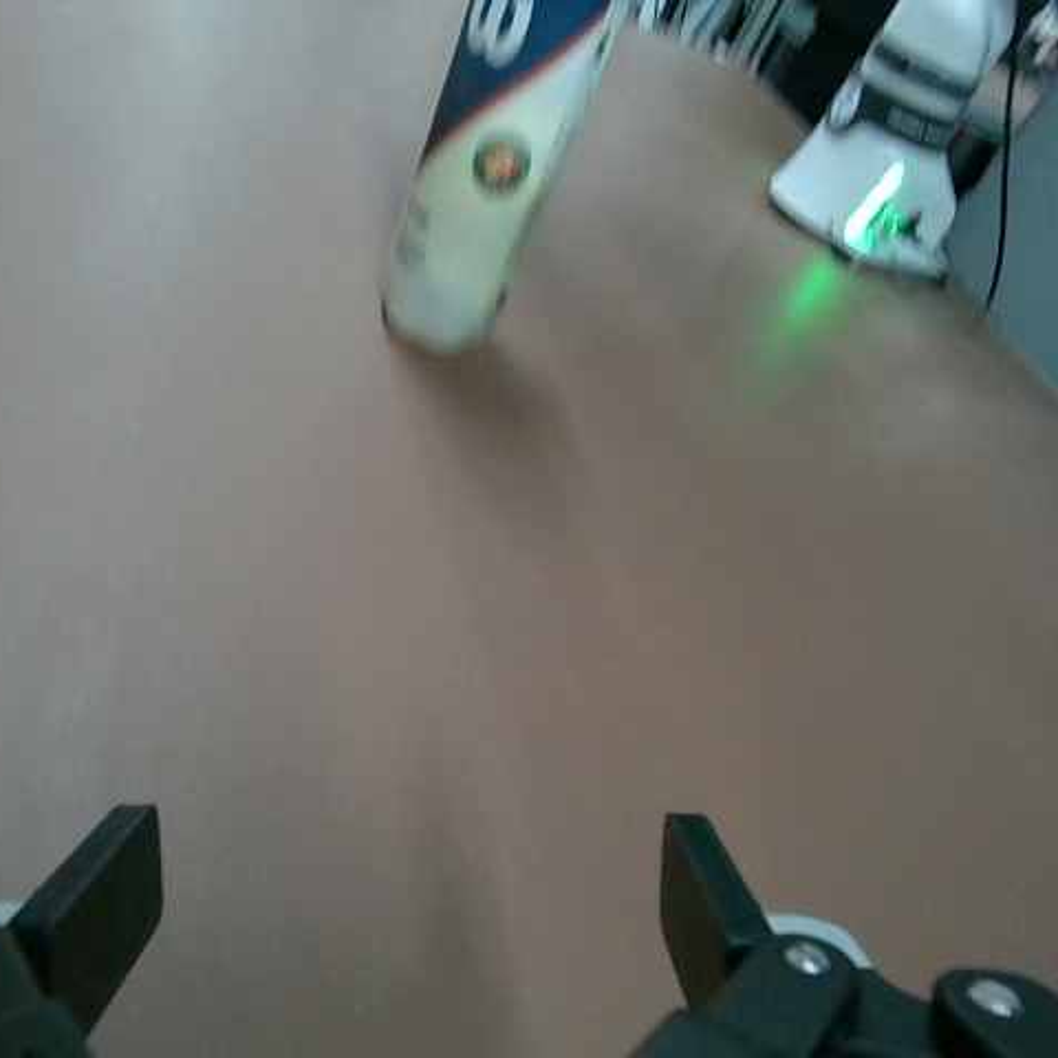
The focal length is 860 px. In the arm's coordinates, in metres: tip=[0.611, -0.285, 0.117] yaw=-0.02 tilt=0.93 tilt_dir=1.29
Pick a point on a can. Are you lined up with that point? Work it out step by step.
Can: at (532, 56)
Spot straight below the gripper: (300, 1042)
Offset right in the image ~ 0.030 m
Offset up in the image ~ 0.364 m
Image right, in the arm's axes = (cos(yaw), sin(yaw)) = (cos(-0.02), sin(-0.02)) = (1.000, -0.020)
Image up, in the arm's axes = (-sin(yaw), cos(yaw)) = (0.020, 1.000)
Move = offset right * image right + offset up * image up = 0.030 * (1.000, -0.020) + 0.364 * (0.020, 1.000) = (0.037, 0.363) m
Goal = tip + move = (0.611, -0.285) + (0.037, 0.363) = (0.648, 0.078) m
Distance to move = sqrt(0.037**2 + 0.363**2) = 0.365 m
Lined up (within 0.02 m)? 0.365 >= 0.02, so no
